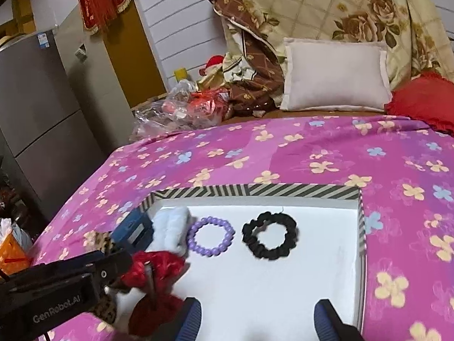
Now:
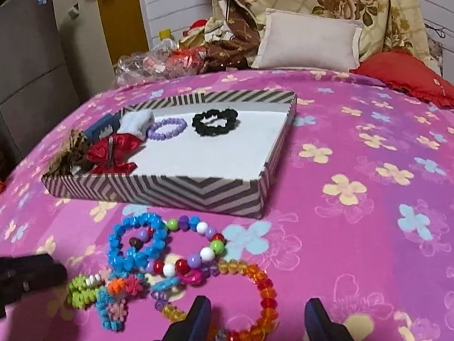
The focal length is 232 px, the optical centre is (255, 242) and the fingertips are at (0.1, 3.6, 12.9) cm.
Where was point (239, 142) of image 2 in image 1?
[306, 270]
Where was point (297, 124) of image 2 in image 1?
[365, 231]
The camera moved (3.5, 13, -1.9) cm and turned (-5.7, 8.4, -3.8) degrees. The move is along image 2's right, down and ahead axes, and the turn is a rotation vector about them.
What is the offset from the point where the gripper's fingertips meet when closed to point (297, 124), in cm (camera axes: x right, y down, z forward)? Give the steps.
Match in image 1: (365, 231)
Lens distortion: too large to triangulate
Estimated depth ≈ 28.4 cm
Right of the camera ≈ 5.8 cm
Down from the camera ≈ -16.2 cm
Offset = (right, down, depth) − fingertips = (5.8, -16.2, 28.4) − (0.1, 3.6, 12.9) = (5.7, -19.8, 15.5) cm
Between the fingers? no
